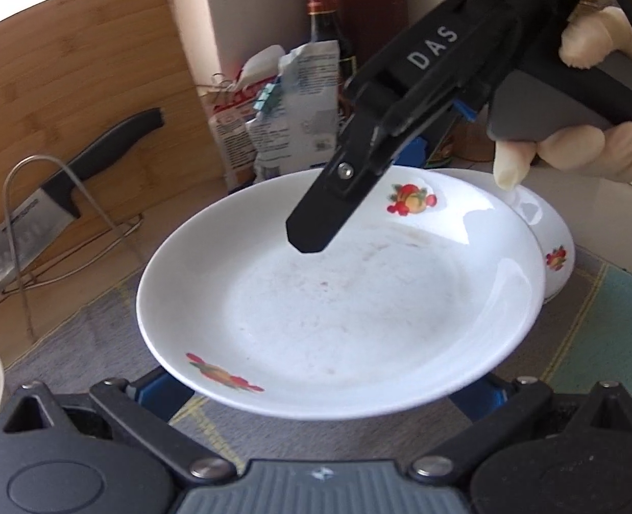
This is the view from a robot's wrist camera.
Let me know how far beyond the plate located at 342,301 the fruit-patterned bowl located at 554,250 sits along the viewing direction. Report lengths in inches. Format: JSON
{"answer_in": 3.2}
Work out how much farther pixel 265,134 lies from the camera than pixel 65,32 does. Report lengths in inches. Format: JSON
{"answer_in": 5.7}
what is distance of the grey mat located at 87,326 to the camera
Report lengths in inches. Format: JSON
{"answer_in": 11.5}
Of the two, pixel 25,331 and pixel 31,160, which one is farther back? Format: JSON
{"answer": "pixel 25,331"}
